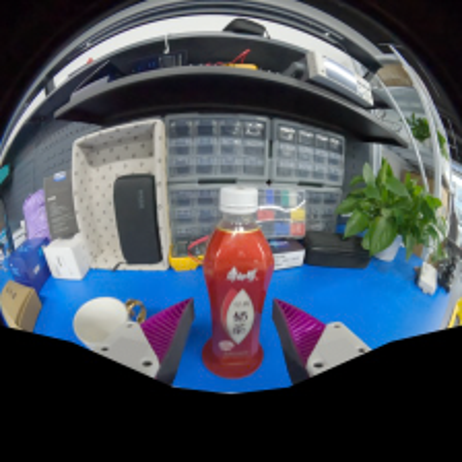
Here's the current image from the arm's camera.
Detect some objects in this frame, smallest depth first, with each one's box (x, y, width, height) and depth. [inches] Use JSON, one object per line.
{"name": "red plastic bottle", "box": [202, 186, 72, 191], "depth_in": 5.1}
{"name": "black case", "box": [113, 175, 50, 89], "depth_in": 13.7}
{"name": "beige fabric storage box", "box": [72, 120, 99, 150], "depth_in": 13.9}
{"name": "black case", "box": [305, 231, 64, 37], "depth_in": 16.1}
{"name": "clear plastic drawer cabinet", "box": [165, 113, 105, 69], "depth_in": 16.6}
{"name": "small white box", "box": [268, 239, 37, 31], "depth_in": 16.7}
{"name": "clear plastic drawer cabinet", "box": [270, 120, 74, 66], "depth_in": 18.4}

